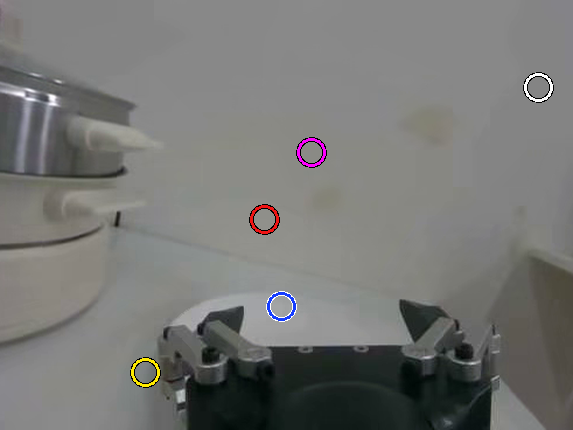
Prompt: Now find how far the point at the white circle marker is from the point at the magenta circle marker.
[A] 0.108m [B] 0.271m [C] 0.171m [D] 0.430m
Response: D

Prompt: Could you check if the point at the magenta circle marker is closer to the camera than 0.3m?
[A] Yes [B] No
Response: B

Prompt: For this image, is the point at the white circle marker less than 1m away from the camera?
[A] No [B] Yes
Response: B

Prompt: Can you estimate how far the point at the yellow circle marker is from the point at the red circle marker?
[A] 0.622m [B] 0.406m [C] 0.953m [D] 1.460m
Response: B

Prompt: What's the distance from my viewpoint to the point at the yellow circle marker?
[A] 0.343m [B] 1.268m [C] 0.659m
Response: A

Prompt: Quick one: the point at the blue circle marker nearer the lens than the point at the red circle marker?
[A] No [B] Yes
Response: B

